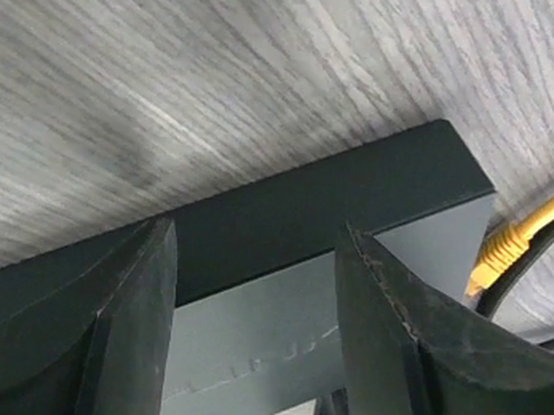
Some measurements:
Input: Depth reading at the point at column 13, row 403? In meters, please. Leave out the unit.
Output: 0.057
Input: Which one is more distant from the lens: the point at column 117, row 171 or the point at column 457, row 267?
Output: point at column 457, row 267
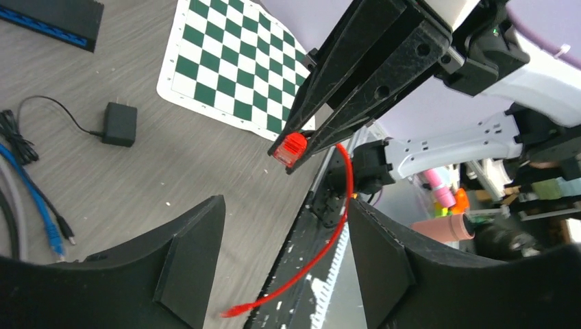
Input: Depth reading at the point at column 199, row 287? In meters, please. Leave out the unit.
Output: 0.108
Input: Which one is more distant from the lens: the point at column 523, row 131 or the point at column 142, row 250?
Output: point at column 523, row 131
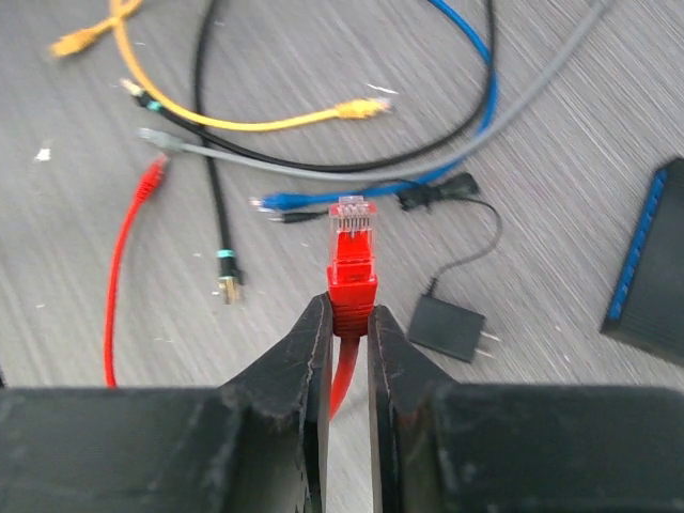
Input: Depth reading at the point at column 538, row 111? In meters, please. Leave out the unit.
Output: 0.371
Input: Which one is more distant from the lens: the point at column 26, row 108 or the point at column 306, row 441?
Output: point at column 26, row 108
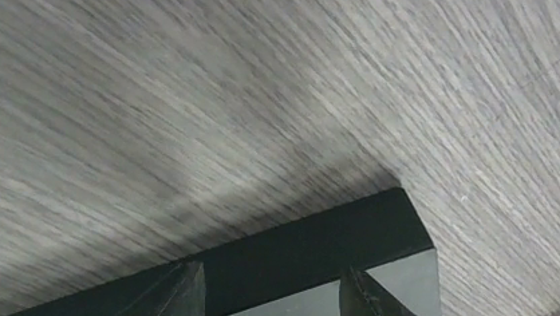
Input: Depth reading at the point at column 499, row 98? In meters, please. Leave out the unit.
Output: 0.158
